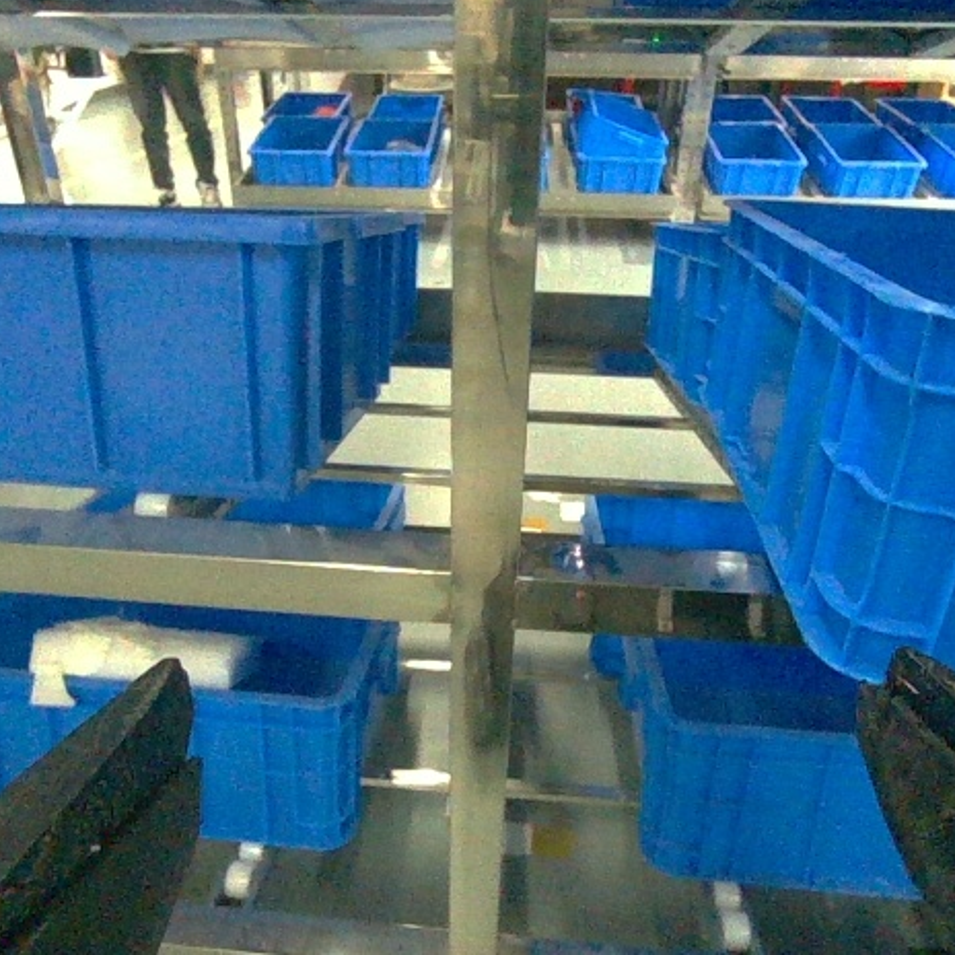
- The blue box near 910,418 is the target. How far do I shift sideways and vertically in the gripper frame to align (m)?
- right by 0.162 meters; down by 0.070 meters
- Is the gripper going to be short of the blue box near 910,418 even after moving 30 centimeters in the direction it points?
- no
